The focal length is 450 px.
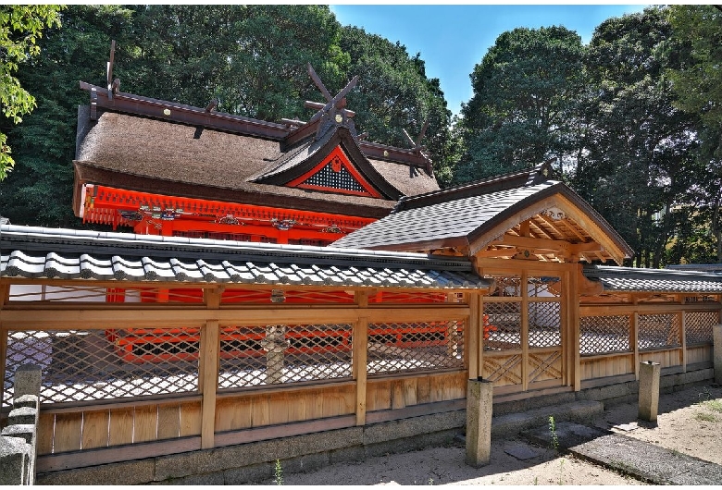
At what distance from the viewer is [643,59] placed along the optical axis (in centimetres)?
2698

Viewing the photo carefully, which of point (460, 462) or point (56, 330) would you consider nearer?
point (56, 330)

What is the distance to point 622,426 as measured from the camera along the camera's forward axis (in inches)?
308

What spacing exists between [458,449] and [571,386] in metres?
3.20

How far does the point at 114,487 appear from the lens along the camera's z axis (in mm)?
4441

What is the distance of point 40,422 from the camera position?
171 inches

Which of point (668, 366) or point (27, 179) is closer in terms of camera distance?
point (668, 366)

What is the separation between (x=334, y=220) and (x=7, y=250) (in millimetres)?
8500

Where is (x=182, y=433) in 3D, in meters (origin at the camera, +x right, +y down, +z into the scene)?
(-1.97, 2.08, 5.02)

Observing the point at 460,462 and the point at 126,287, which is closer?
the point at 126,287

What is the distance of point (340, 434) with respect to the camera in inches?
230

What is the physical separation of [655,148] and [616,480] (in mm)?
24915

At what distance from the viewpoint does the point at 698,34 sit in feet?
59.4

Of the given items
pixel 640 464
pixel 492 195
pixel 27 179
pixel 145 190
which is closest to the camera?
pixel 640 464

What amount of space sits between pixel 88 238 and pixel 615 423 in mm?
8597

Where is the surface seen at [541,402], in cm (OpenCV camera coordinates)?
(316, 277, 795)

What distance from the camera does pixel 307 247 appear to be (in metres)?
5.69

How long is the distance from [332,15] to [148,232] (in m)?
26.4

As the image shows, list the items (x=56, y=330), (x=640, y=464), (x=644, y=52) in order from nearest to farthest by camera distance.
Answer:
(x=56, y=330) → (x=640, y=464) → (x=644, y=52)

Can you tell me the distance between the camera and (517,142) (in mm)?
27500

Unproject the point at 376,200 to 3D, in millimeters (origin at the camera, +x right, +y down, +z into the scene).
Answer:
(444, -1305, 13180)

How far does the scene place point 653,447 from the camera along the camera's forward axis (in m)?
6.62

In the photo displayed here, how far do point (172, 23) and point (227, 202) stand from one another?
2379 cm
